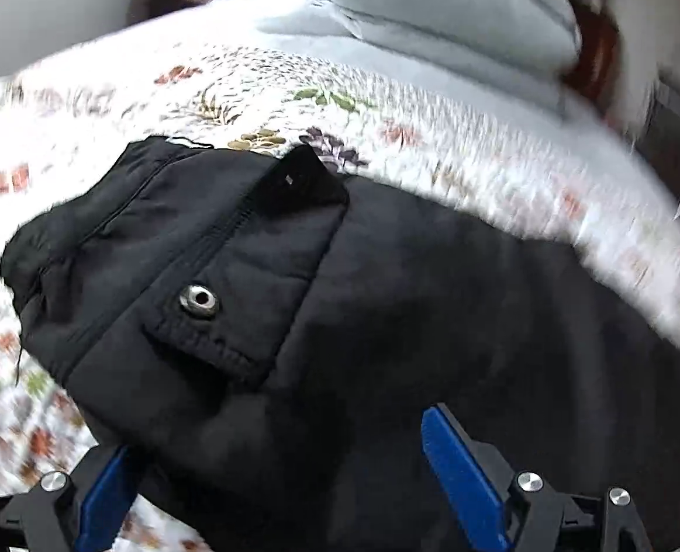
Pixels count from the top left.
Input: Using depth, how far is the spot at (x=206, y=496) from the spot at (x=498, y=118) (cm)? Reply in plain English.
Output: roughly 76.6 cm
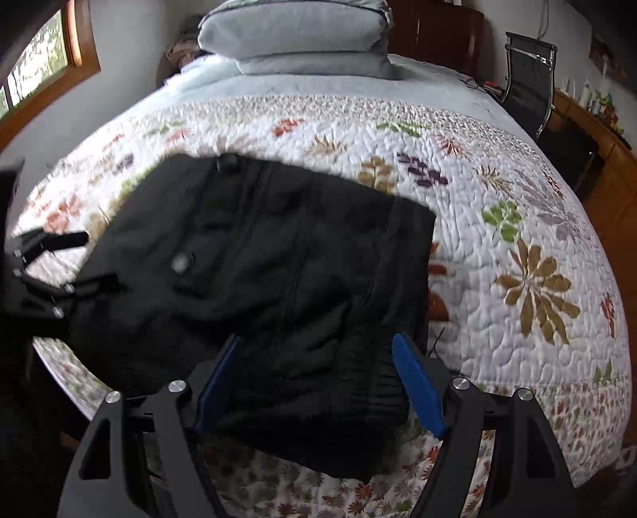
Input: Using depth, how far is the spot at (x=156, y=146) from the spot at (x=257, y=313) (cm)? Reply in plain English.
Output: roughly 56.1 cm
